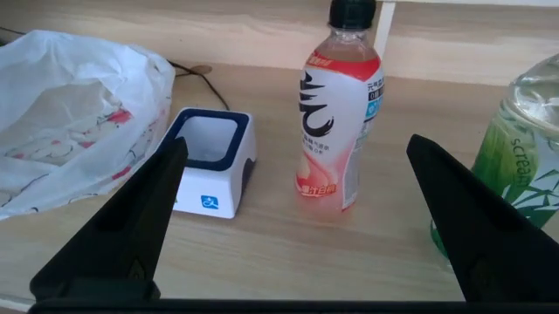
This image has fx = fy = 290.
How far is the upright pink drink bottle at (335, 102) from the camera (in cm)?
22.0
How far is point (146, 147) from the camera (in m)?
0.368
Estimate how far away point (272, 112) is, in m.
0.472
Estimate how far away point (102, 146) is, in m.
0.341
